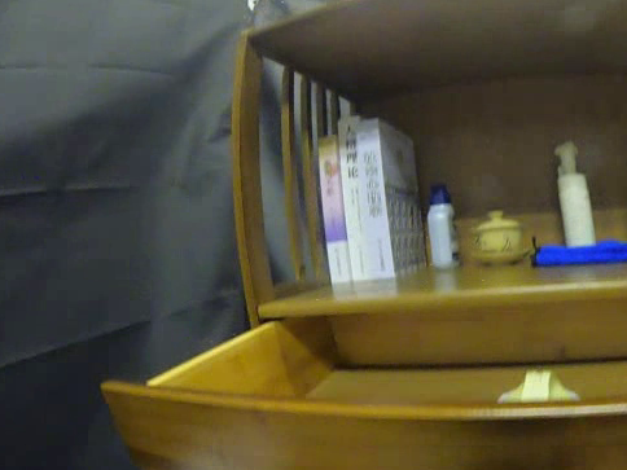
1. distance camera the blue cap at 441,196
23.1 in
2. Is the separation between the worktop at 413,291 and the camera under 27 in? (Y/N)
Y
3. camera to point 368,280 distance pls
21.9 in
